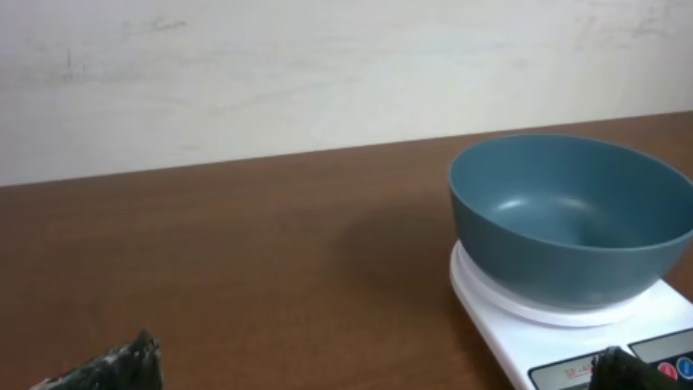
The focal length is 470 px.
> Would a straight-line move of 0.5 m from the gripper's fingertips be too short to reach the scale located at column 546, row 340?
no
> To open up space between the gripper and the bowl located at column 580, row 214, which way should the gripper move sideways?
left
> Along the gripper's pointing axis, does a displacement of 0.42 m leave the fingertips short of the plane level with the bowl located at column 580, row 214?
no
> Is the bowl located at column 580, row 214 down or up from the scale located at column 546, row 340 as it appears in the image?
up
